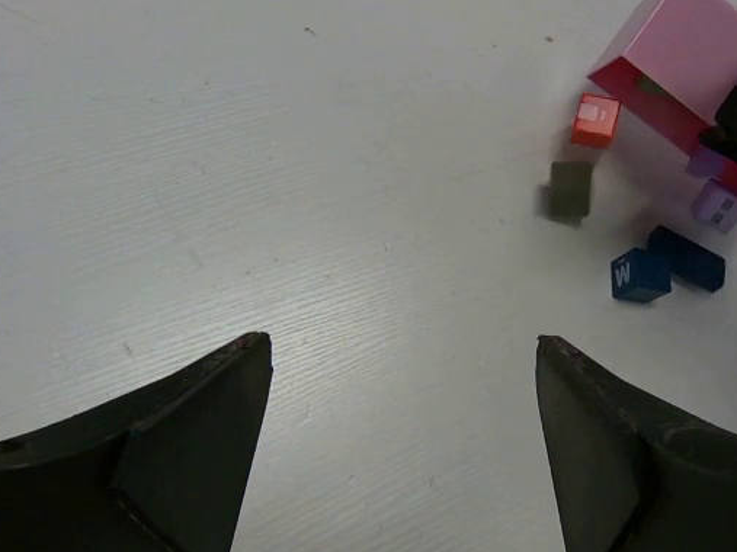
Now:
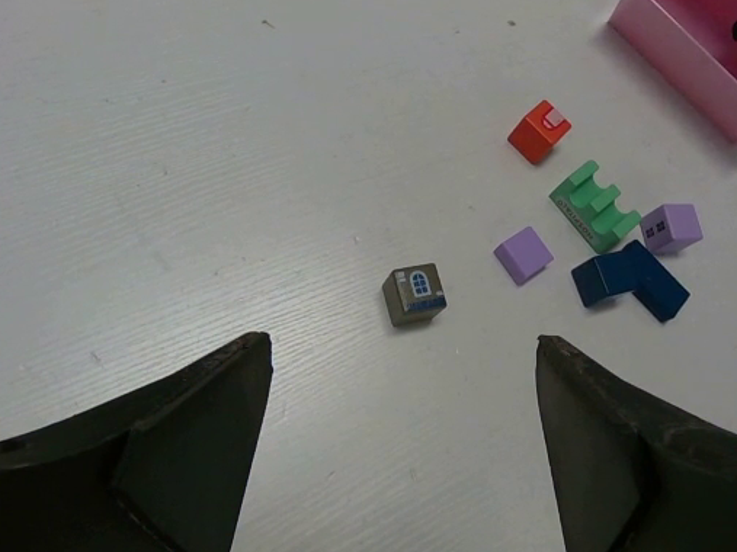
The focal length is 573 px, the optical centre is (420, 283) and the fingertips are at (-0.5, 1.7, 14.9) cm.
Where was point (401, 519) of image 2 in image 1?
[419, 526]
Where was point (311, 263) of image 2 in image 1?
[341, 268]
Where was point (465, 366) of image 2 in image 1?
[489, 377]
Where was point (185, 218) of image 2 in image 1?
[220, 217]
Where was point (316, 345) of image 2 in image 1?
[342, 348]
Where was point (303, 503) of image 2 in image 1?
[321, 505]
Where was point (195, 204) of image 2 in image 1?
[231, 204]
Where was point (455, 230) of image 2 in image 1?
[485, 241]
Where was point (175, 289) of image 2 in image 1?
[207, 286]
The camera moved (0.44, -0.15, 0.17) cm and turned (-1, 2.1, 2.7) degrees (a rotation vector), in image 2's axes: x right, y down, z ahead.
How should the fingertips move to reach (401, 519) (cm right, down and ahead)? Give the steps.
In image 1: (419, 526)
Lens distortion: small
With the camera's turn undone = (419, 526) rotated by (1, -2.1, -2.7) degrees = (409, 515)
Shift in x = 409 - 401 = 8 px, too small to triangulate
Estimated depth ≈ 33.0 cm
Right of the camera = (x - centre x) × depth / focal length = (401 - 420) × 33.0 / 573 = -1.1 cm
Down from the camera = (y - centre y) × depth / focal length = (519 - 283) × 33.0 / 573 = 13.6 cm
Offset = (right, down, depth) - fingertips = (-1.1, 13.6, 33.0) - (-0.5, 1.7, 14.9) = (-0.6, 11.9, 18.1) cm
Between the fingers? no
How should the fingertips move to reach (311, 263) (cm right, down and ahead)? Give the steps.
In image 1: (341, 268)
Lens distortion: small
With the camera's turn undone = (341, 268) rotated by (1, -2.1, -2.7) degrees = (319, 262)
Shift in x = 319 - 311 = 8 px, too small to triangulate
Estimated depth ≈ 36.4 cm
Right of the camera = (x - centre x) × depth / focal length = (311 - 420) × 36.4 / 573 = -6.9 cm
Down from the camera = (y - centre y) × depth / focal length = (263 - 283) × 36.4 / 573 = -1.3 cm
Offset = (right, down, depth) - fingertips = (-6.9, -1.3, 36.4) - (-0.5, 1.7, 14.9) = (-6.4, -3.0, 21.5) cm
Between the fingers? no
